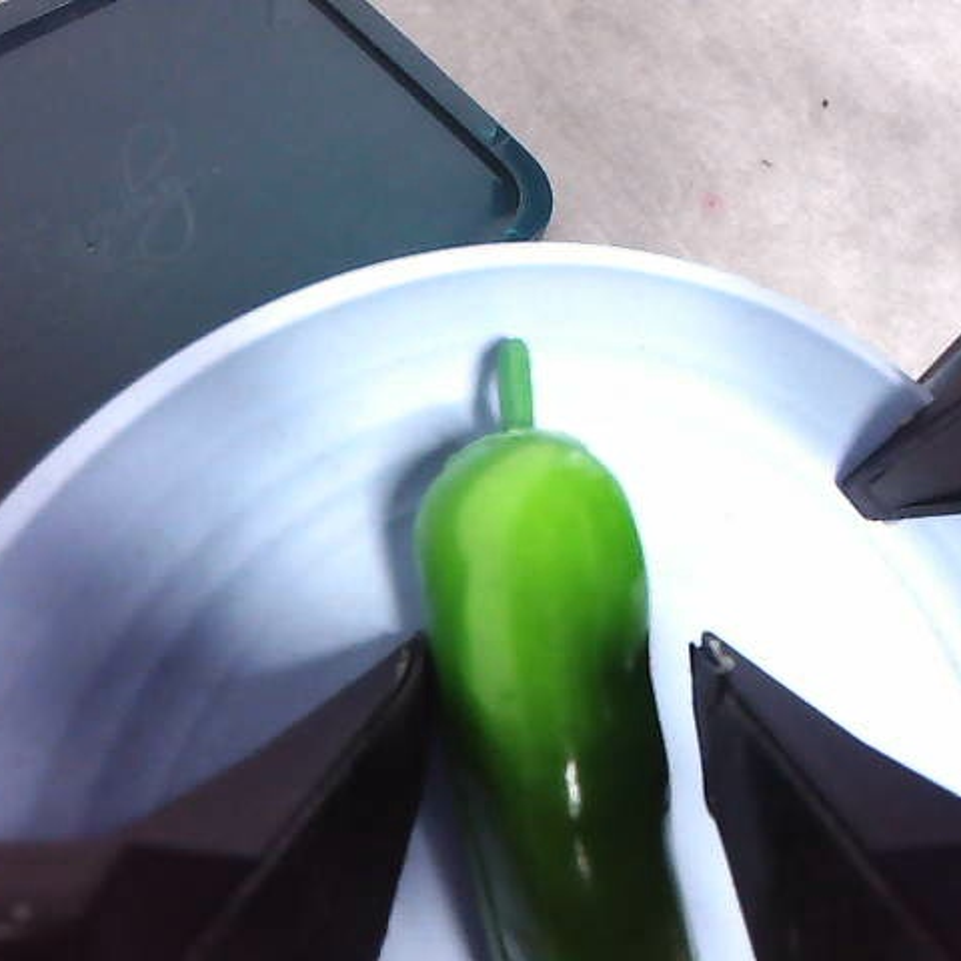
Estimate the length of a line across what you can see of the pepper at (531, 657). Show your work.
Real size ≈ 2.9 cm
Edge pixels: (434, 670), (647, 643)
Apparent size = √((647 − 434)² + (670 − 643)²) = 215 px
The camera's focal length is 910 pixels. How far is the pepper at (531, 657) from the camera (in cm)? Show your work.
Distance from the camera = focal length × real size ÷ apparent size = 910 × 2.9 ÷ 215 = 12.3 cm
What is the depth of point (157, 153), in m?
0.289
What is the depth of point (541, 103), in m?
0.351
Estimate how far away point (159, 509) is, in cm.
12.7
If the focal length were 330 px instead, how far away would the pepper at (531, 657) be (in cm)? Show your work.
Distance from the camera = focal length × real size ÷ apparent size = 330 × 2.9 ÷ 215 = 4.5 cm
